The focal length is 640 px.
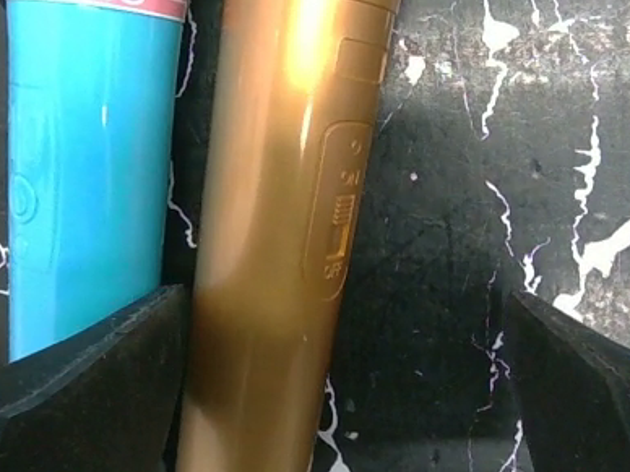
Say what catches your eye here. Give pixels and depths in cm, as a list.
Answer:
- light blue microphone [90,125]: 12.9 cm
- gold-bronze microphone [291,161]: 12.2 cm

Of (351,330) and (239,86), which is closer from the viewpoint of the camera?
(239,86)

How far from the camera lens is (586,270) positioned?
15.4 cm

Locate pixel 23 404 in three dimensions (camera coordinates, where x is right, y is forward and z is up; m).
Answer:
(-0.036, 0.082, -0.021)

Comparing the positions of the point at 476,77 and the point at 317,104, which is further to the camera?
the point at 476,77

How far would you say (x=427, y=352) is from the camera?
0.16 meters

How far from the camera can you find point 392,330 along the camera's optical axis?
0.16 meters

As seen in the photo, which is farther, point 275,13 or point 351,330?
point 351,330

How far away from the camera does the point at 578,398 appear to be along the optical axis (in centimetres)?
9.8

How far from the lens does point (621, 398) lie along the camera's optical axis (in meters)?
0.08

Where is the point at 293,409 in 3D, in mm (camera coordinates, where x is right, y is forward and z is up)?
(-5, 138, -37)

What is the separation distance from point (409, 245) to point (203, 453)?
0.224 ft

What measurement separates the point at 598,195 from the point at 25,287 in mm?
132

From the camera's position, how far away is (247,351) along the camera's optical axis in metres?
0.13

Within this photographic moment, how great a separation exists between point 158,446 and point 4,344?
77 millimetres

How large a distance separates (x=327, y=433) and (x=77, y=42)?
0.11 m

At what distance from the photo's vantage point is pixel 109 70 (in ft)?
0.42

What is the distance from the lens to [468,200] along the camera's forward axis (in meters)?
0.15
